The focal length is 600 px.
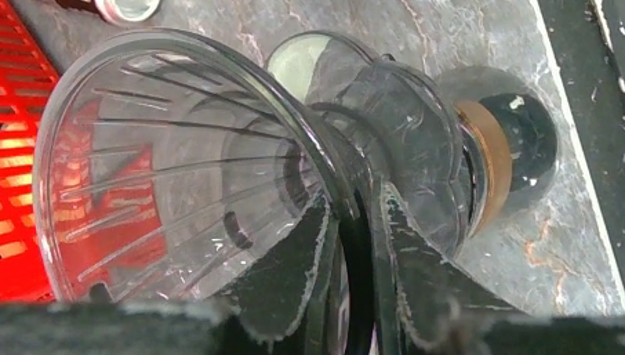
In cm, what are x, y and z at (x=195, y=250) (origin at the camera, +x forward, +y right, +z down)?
(20.1, -3.8, 2.3)

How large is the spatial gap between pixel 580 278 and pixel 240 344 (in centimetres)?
31.5

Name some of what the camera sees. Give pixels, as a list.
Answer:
- clear plastic dripper [173,160]

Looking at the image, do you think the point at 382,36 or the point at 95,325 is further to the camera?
the point at 382,36

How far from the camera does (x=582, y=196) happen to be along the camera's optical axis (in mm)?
303

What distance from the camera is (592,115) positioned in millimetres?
294

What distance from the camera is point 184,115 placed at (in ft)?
0.614

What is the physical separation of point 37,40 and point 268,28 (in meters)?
0.235

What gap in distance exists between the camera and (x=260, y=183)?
0.199 meters

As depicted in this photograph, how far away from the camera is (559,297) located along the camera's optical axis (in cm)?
31.8

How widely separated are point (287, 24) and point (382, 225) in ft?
0.967

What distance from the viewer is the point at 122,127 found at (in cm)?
18.7

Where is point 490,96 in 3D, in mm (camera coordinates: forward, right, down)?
(306, 94, -43)

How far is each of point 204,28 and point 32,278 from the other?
0.624ft

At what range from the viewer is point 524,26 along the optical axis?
0.304 m

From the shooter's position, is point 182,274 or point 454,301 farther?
point 182,274

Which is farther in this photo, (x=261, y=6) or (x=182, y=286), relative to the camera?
(x=261, y=6)

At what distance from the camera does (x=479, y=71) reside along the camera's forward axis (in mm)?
319
